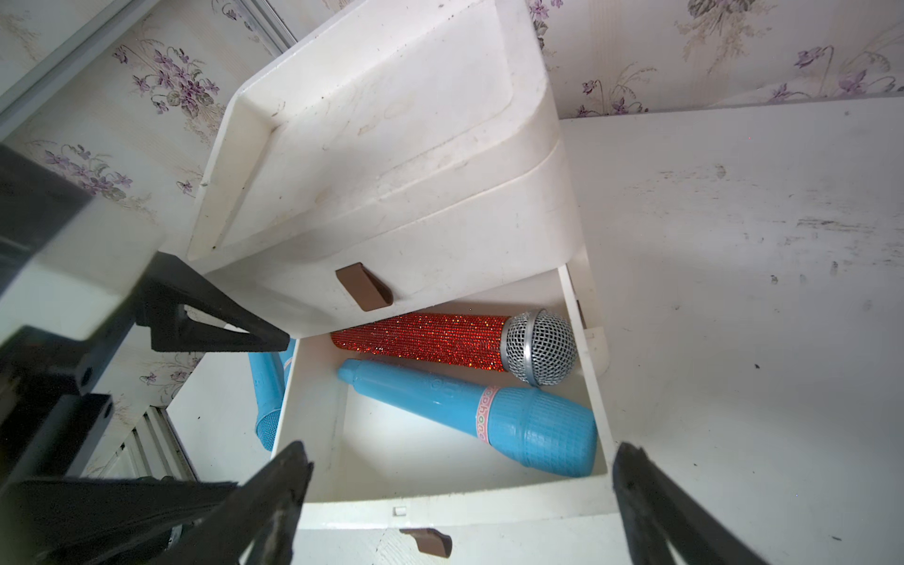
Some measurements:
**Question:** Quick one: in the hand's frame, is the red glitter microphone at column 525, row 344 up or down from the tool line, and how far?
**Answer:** Down 0.042 meters

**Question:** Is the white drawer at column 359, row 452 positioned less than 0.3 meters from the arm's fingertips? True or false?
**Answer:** True

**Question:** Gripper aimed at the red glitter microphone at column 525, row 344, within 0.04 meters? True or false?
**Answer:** False

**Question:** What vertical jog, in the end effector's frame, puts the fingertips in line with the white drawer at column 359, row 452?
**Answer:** Down 0.164 meters

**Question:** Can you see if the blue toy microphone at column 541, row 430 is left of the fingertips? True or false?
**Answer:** False

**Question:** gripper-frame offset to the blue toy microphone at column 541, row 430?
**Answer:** Right 0.053 meters, down 0.080 meters, forward 0.078 meters

